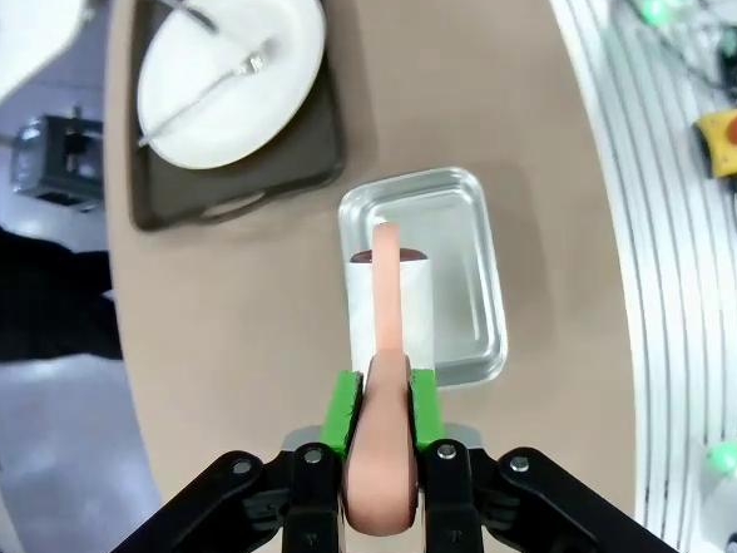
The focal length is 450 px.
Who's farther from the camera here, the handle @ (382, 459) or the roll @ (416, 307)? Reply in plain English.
The roll is deeper.

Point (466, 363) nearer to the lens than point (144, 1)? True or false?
True

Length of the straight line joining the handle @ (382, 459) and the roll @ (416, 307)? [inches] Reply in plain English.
Best guess: 4.1 in.

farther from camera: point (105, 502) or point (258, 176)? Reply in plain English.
Point (105, 502) is farther.

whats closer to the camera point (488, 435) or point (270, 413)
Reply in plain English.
Point (488, 435) is nearer.

